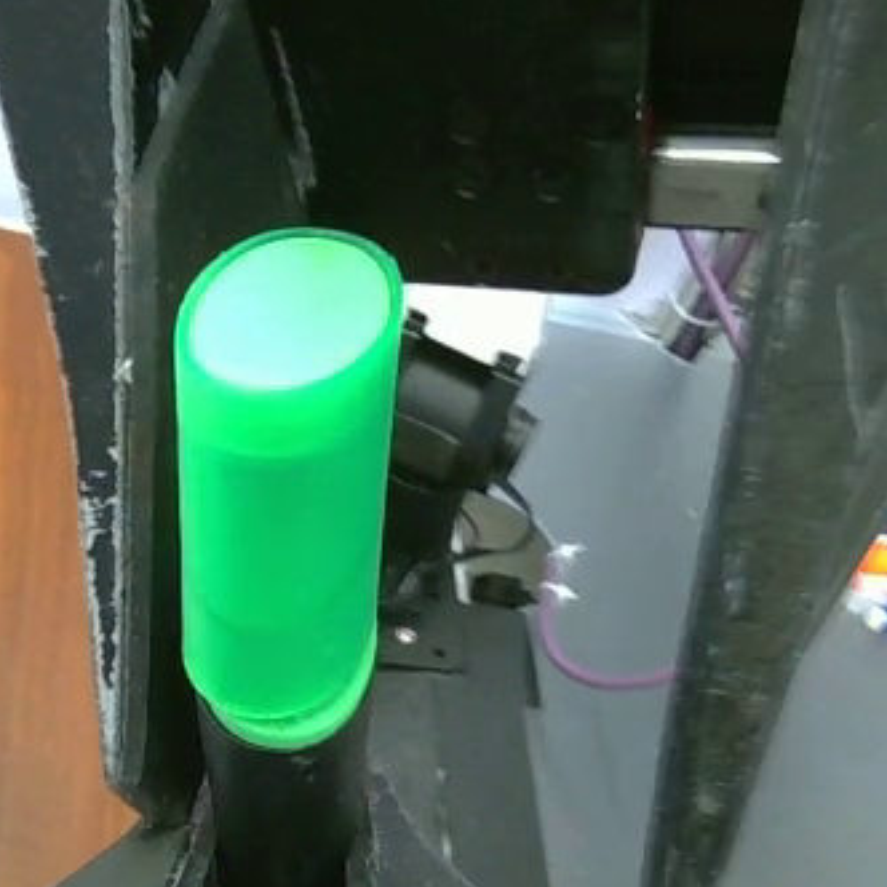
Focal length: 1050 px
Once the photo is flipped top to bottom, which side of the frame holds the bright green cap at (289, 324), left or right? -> Left
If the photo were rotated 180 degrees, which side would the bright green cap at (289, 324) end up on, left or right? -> Right
